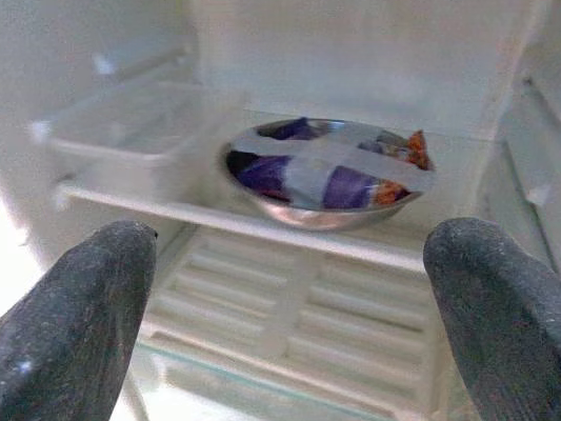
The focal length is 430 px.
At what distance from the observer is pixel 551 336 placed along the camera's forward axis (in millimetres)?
63

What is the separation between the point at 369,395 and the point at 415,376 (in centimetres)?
4.7

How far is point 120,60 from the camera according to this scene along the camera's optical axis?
1.300 feet

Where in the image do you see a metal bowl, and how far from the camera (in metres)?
[327, 172], 0.321 metres

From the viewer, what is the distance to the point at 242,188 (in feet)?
1.02

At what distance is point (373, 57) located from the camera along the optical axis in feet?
1.51

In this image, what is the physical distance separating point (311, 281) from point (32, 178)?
0.985 ft

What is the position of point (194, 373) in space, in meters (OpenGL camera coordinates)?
(-0.094, -0.176, -0.452)

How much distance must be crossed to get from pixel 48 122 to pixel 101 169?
0.194 feet

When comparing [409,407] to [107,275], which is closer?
[107,275]

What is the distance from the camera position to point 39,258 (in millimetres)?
348

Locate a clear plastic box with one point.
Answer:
(134,125)

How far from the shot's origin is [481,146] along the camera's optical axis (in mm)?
467

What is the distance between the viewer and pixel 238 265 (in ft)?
1.67

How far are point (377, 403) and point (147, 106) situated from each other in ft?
1.14

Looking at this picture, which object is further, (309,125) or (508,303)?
(309,125)

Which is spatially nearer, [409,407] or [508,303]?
[508,303]

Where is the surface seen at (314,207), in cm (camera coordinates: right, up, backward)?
(2.3, 0.2, -30.2)

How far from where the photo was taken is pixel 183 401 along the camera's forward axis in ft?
1.64
